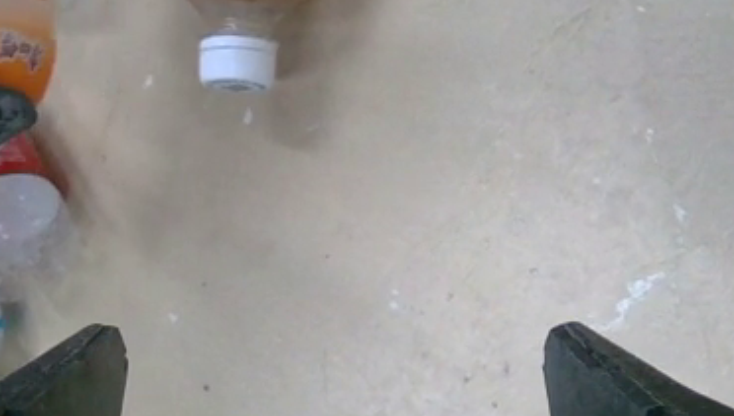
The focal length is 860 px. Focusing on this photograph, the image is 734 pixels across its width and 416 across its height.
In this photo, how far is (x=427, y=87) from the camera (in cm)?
33.1

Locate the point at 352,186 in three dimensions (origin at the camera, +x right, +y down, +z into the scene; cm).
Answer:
(-0.6, -0.8, 34.7)

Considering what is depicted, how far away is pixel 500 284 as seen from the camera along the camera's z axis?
306mm

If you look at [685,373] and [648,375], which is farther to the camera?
[685,373]

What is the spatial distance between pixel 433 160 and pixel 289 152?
0.071m

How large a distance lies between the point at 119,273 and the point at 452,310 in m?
0.190

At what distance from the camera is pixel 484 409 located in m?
0.305

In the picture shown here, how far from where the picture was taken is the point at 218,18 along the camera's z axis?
358mm

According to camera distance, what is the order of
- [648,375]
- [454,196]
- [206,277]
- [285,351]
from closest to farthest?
[648,375] < [454,196] < [285,351] < [206,277]

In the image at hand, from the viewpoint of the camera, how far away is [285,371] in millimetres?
359

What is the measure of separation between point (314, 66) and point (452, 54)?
0.066 meters

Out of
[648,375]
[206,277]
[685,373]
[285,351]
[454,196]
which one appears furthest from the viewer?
[206,277]

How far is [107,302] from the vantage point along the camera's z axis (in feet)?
1.401

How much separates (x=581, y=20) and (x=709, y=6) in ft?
0.138

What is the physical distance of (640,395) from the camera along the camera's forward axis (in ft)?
0.349

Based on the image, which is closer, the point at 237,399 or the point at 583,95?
the point at 583,95

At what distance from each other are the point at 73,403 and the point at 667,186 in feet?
0.695

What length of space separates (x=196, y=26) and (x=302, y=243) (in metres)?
0.124

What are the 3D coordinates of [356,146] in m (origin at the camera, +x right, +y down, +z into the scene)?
(-0.005, -0.024, 0.348)

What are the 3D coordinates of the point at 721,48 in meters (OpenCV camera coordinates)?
(0.110, -0.050, 0.271)

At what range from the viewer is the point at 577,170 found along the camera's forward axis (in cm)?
29.4

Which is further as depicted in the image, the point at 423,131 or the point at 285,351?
the point at 285,351

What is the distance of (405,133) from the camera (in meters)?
0.335
